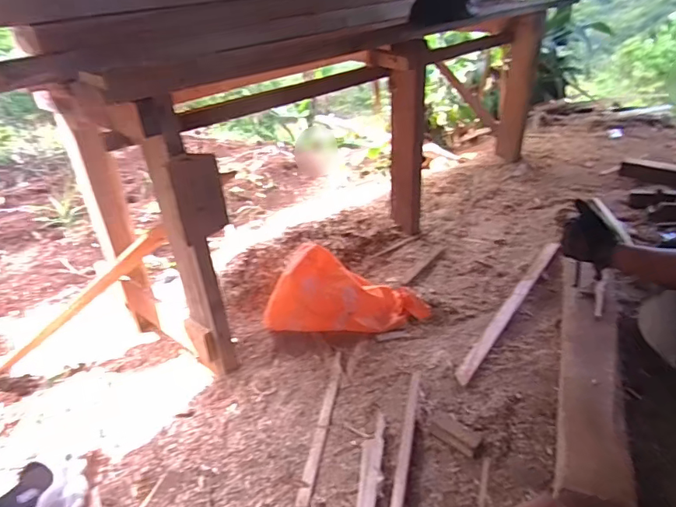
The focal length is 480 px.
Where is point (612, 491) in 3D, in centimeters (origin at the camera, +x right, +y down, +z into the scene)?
(47.2, 41.0, 81.8)

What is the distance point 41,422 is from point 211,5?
1.35 meters

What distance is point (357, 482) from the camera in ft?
3.08

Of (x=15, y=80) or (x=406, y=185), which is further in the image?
(x=406, y=185)

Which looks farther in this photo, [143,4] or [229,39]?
[229,39]

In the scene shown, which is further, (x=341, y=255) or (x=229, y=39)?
(x=341, y=255)

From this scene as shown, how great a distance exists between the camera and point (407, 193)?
167.6cm

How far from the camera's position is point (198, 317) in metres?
1.16

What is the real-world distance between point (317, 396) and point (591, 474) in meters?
0.58

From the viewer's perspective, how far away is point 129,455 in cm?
110.3

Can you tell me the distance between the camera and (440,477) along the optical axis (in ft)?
3.08

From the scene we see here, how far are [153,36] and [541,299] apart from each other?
1.28 metres

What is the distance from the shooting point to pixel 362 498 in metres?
0.90

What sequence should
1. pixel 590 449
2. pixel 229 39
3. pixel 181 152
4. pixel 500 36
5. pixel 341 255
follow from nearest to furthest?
pixel 590 449 < pixel 181 152 < pixel 229 39 < pixel 341 255 < pixel 500 36

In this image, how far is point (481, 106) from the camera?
2.70 m

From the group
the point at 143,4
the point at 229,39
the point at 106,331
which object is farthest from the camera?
the point at 106,331

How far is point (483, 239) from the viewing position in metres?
1.76

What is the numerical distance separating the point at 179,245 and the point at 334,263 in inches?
18.38

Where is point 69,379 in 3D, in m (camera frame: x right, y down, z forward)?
(-0.902, 0.422, 1.600)

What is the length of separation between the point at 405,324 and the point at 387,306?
7.4 cm

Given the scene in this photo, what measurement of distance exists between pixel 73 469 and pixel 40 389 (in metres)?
0.82

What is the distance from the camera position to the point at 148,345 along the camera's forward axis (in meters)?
1.55

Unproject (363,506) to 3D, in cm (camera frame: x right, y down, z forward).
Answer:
(4.8, 47.2, 88.7)
